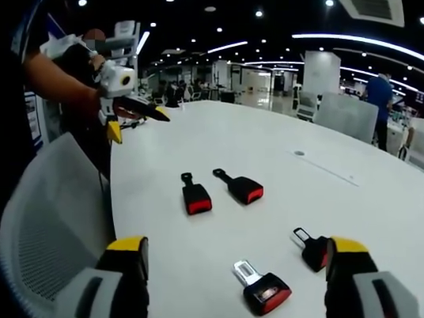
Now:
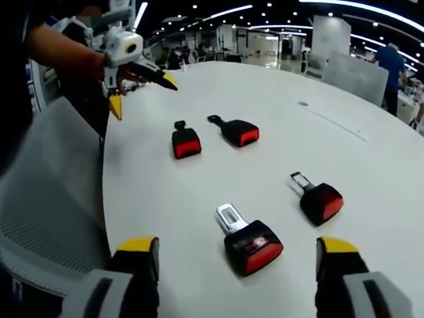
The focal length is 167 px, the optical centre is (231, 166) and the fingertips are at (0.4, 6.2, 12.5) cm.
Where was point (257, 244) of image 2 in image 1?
[271, 292]
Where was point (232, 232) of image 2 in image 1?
[250, 284]
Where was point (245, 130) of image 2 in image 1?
[251, 188]
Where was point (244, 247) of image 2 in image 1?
[260, 295]
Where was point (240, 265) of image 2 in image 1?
[258, 309]
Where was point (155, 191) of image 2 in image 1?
[173, 247]
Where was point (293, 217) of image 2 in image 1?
[297, 266]
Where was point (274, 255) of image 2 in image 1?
[285, 298]
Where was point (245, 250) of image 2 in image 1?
[261, 297]
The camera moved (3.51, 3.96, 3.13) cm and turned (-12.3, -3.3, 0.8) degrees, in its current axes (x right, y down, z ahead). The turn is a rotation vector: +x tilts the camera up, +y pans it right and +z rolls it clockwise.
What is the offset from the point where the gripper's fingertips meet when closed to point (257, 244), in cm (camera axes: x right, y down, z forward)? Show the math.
Match in image 1: (271, 292)
Lens distortion: too large to triangulate
Depth ≈ 14.4 cm
Right of the camera ≈ 2.5 cm
Down from the camera ≈ 7.4 cm
Offset = (right, down, depth) - fingertips = (2.5, 7.4, 14.4) - (0.4, 6.2, 12.5) = (2.1, 1.2, 1.9) cm
Would the fingertips close on that exact spot? no
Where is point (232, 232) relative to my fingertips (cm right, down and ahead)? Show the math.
Match in image 1: (250, 284)
Lens distortion: too large to triangulate
Depth ≈ 16.1 cm
Right of the camera ≈ 0.2 cm
Down from the camera ≈ 6.8 cm
Offset = (right, down, depth) - fingertips = (0.2, 6.8, 16.1) - (0.4, 6.2, 12.5) = (-0.2, 0.6, 3.6) cm
Would the fingertips close on that exact spot? no
